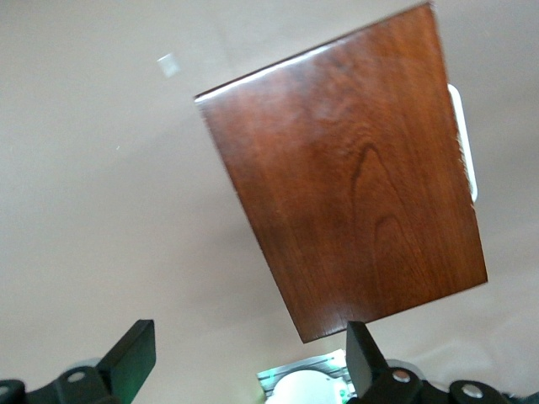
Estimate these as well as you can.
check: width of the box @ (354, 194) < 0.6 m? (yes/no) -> yes
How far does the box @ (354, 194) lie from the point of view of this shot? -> 37.7 cm
